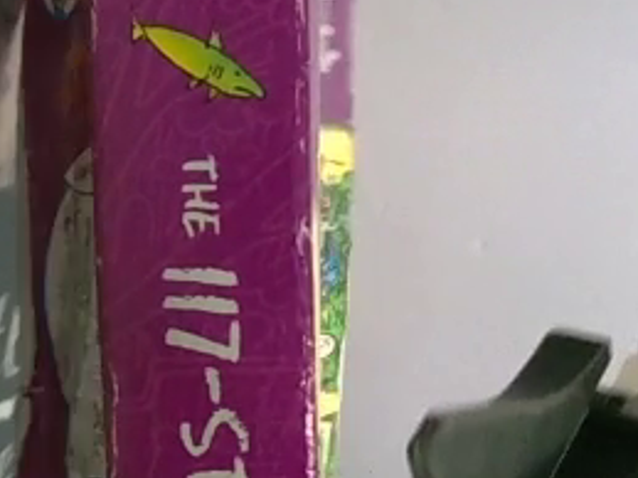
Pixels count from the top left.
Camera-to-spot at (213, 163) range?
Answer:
0.107 m
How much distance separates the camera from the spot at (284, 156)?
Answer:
0.107 m
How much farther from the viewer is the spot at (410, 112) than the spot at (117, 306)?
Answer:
0.519 m
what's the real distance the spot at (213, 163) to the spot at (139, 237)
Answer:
0.010 m
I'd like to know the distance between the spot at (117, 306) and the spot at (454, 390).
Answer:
0.545 m
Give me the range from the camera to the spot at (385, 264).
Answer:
0.633 m
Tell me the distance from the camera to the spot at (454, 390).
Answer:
0.635 m
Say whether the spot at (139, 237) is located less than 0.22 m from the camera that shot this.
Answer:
yes
